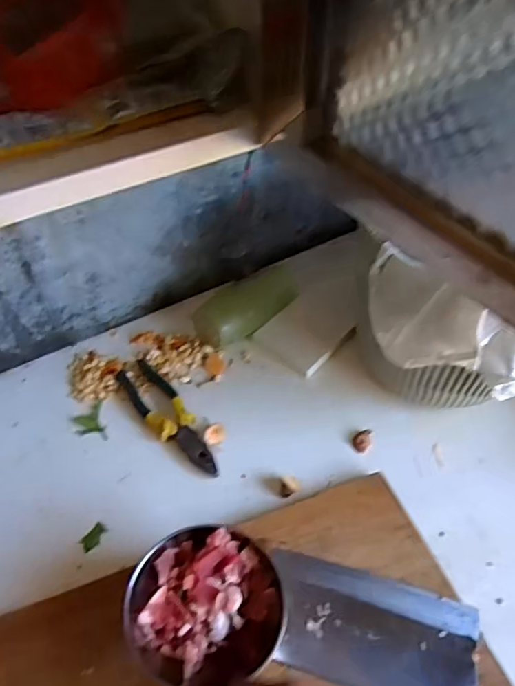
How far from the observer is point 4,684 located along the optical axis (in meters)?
0.494

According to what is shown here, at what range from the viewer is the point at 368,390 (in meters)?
0.723

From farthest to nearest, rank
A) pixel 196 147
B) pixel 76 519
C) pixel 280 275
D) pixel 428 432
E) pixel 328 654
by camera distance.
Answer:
pixel 280 275 > pixel 428 432 > pixel 76 519 > pixel 328 654 > pixel 196 147

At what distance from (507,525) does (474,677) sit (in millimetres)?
187

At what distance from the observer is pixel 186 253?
786 millimetres

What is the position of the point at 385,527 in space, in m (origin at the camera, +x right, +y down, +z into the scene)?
(0.138, 0.198, 0.588)

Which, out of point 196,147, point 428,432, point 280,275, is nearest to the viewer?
point 196,147

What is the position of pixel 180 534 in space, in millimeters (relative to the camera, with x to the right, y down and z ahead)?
(-75, 186, 532)

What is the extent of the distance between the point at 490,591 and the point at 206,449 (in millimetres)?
341

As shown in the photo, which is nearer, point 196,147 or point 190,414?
point 196,147

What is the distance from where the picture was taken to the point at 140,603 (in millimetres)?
487

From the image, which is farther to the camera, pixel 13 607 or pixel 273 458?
pixel 273 458

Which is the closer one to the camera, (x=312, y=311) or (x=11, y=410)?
(x=11, y=410)

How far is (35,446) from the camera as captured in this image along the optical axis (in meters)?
0.679

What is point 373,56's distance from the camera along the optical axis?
15.11 inches

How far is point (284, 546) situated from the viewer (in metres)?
0.581

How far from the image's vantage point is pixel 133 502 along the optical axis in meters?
0.633

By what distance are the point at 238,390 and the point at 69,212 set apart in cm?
30.6

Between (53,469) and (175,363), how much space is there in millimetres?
206

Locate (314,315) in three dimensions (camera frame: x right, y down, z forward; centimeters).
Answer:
(8.1, -4.0, 78.5)

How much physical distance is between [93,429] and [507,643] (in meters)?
0.510

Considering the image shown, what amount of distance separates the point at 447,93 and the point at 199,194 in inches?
13.49

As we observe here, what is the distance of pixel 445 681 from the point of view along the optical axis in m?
0.491
